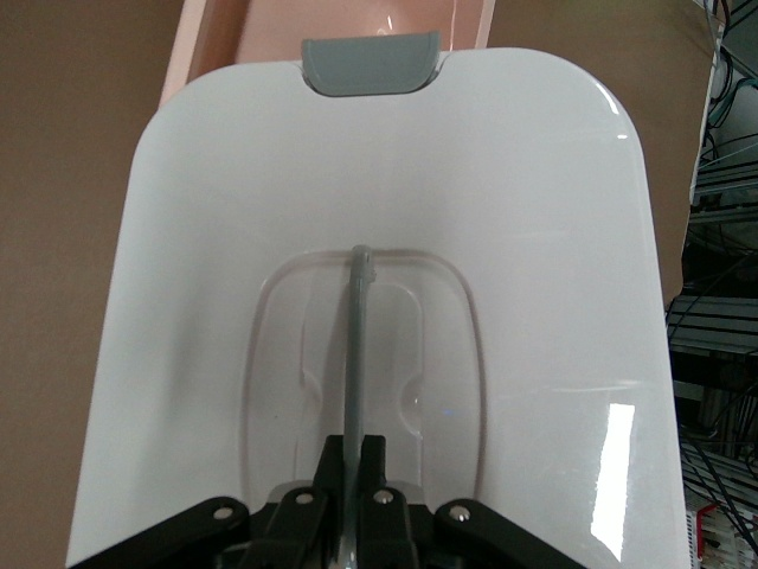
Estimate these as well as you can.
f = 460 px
The real width of the grey clip is roughly 2.5 cm.
Measured end to end, the grey clip is approximately 5.7 cm.
